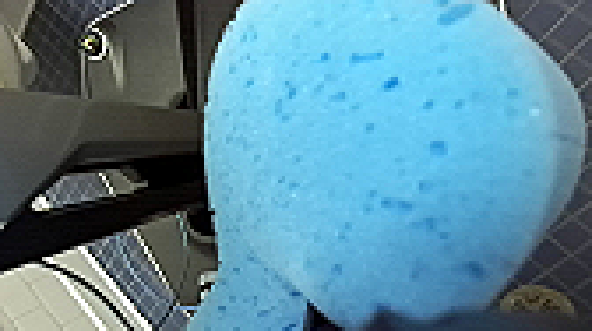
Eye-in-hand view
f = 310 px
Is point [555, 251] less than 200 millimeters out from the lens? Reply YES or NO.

NO

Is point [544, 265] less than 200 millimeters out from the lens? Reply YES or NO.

NO

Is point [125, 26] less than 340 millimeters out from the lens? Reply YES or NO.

NO

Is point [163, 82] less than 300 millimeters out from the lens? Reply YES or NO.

NO

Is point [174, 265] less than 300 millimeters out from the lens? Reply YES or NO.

NO

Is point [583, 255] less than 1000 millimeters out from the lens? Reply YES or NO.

YES

